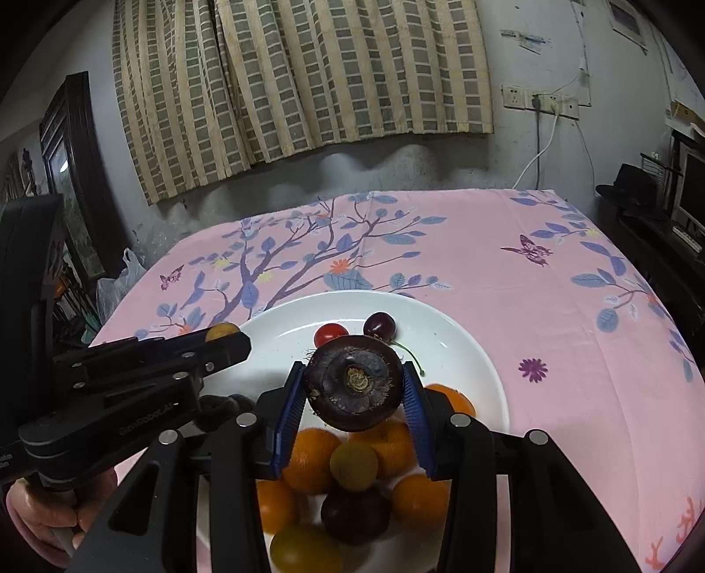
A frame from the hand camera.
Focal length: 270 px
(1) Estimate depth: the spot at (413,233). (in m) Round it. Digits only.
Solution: 0.39
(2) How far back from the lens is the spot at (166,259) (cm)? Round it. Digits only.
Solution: 51
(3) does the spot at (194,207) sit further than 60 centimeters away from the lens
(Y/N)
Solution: Y
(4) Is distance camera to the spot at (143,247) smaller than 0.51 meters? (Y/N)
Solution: N
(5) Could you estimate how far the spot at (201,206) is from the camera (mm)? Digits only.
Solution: 1016
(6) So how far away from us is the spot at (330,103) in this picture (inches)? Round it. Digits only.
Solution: 28
